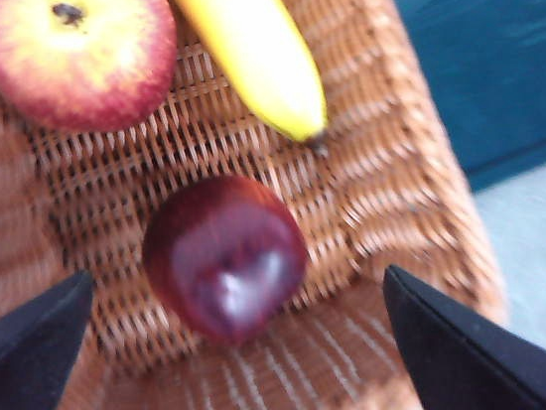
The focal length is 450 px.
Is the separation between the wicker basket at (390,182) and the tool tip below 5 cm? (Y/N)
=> N
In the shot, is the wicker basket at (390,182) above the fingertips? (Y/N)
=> Y
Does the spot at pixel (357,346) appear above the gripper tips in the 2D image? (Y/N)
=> N
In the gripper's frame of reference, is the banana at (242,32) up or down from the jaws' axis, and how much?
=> 6.0 cm up
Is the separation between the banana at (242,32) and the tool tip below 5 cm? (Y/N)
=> N
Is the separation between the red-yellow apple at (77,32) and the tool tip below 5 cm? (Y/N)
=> N
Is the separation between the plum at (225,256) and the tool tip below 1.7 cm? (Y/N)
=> N
